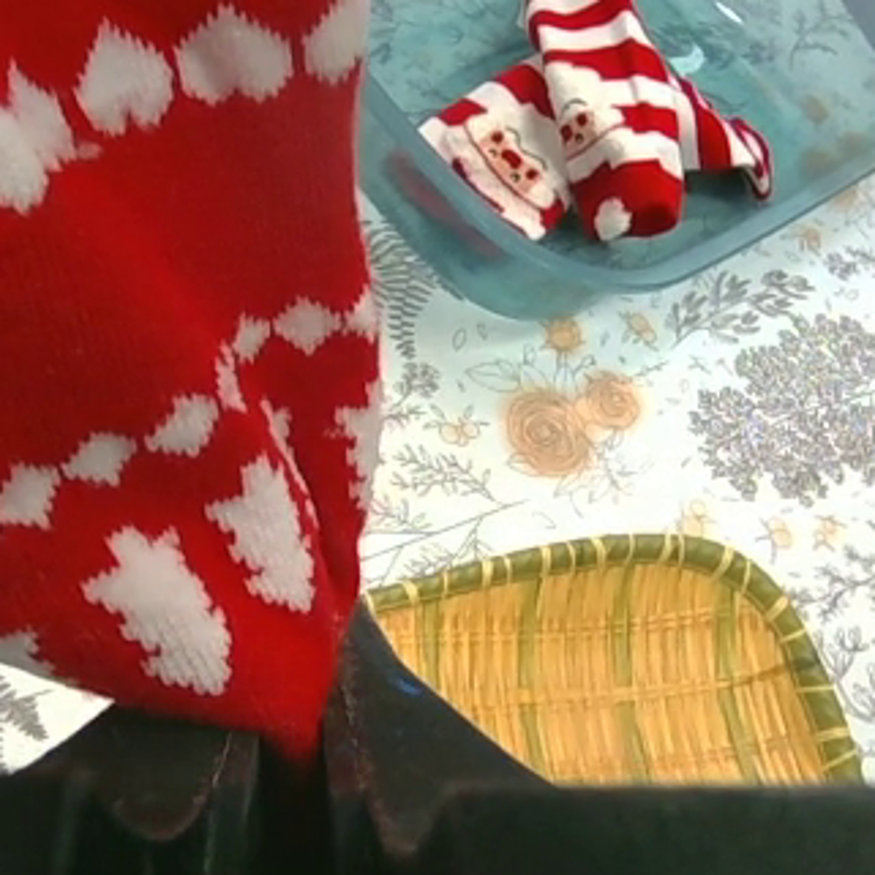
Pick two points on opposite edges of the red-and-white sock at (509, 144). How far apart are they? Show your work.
Real span ≈ 7.6 cm
Opposite edges: (474, 90), (558, 220)
Span in the image = √((558 − 474)² + (220 − 90)²) = 155 px
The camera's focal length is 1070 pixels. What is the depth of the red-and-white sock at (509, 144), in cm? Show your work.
Distance from the camera = focal length × real span / span in the image = 1070 × 7.6 / 155 = 52.5 cm
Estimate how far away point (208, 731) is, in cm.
8.9
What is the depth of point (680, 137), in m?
0.53
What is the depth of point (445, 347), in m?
0.48
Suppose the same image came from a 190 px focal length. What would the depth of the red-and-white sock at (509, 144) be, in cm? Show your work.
Distance from the camera = focal length × real span / span in the image = 190 × 7.6 / 155 = 9.3 cm
